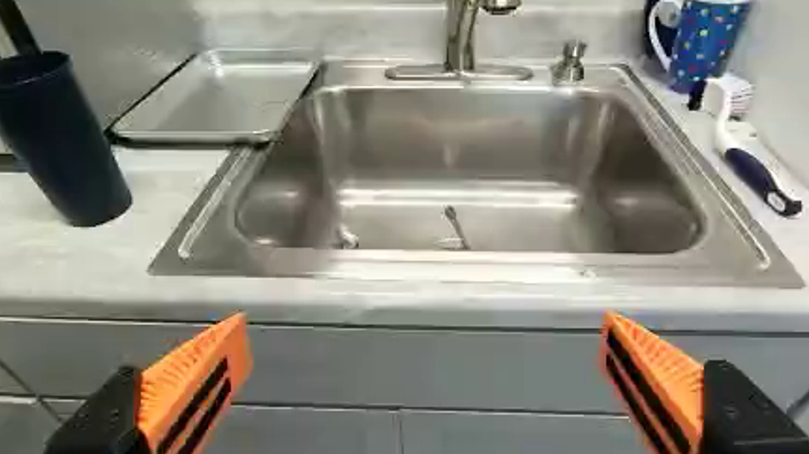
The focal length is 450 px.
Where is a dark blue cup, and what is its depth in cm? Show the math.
Pixel: (53, 139)
Edge pixels: (9, 57), (94, 226)
Size in pixels = sqrt((94 - 9)^2 + (226 - 57)^2) = 189 px
True size: about 17.9 cm
Distance from the camera = focal length * true size / size in pixels = 450 * 17.9 / 189 = 42.6 cm
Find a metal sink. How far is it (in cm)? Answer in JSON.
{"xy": [470, 177], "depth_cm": 83.4}
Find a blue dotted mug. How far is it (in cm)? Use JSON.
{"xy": [706, 36], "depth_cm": 64.1}
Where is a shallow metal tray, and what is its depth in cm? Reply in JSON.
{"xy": [220, 100], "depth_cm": 71.4}
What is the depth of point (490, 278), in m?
0.420
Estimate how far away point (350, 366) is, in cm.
48.0
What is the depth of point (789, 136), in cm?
54.8
